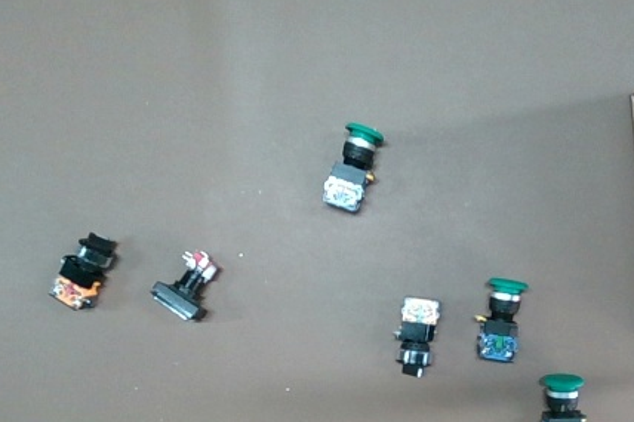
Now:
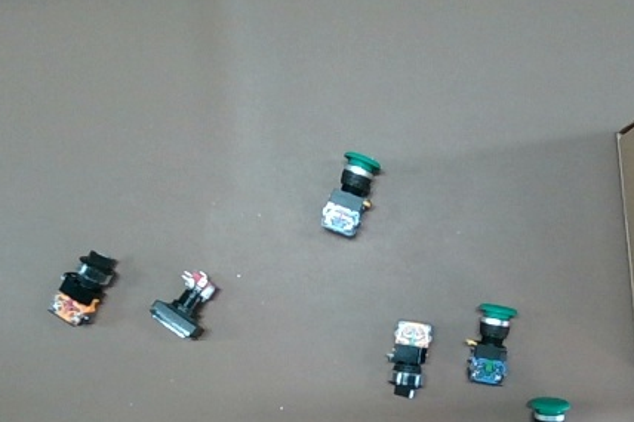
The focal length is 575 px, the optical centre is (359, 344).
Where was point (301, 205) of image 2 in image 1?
[302, 180]
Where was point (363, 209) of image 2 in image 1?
[366, 183]
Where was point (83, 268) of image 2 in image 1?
[83, 251]
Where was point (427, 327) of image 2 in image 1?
[434, 304]
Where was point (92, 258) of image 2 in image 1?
[91, 240]
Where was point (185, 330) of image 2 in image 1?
[188, 312]
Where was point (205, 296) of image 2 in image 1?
[206, 277]
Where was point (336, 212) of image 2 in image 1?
[339, 186]
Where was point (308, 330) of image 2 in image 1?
[313, 310]
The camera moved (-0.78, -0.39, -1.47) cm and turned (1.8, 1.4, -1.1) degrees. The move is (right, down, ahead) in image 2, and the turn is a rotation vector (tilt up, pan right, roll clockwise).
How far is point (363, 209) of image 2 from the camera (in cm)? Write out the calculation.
Match in image 1: (366, 183)
Lens distortion: small
With the camera's turn undone = (366, 183) rotated by (-1.8, -1.4, 1.1) degrees = (355, 202)
Parallax in x = 355 - 363 = -8 px, too small to triangulate
Depth ≈ 58.2 cm
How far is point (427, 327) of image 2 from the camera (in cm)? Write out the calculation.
Match in image 1: (434, 304)
Lens distortion: small
With the camera's turn undone = (434, 304) rotated by (-1.8, -1.4, 1.1) degrees = (420, 324)
Parallax in x = 420 - 427 = -7 px, too small to triangulate
Depth ≈ 56.7 cm
